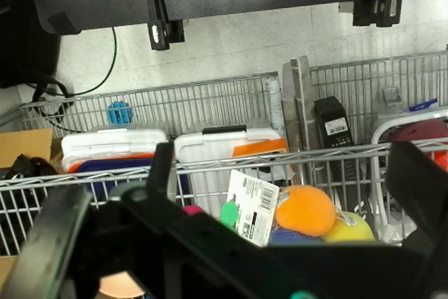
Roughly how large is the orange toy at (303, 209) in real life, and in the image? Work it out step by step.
Real size ≈ 7.8 cm
Opposite edges: (278, 203), (335, 217)
Size in pixels = √((335 − 278)² + (217 − 203)²) = 59 px
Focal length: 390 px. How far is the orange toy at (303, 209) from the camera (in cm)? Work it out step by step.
Distance from the camera = focal length × real size ÷ size in pixels = 390 × 7.8 ÷ 59 = 51.6 cm
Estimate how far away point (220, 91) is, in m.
1.239
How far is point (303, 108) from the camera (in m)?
1.110
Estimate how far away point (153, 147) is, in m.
1.034
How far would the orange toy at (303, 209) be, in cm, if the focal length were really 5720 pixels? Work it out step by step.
Distance from the camera = focal length × real size ÷ size in pixels = 5720 × 7.8 ÷ 59 = 756.2 cm
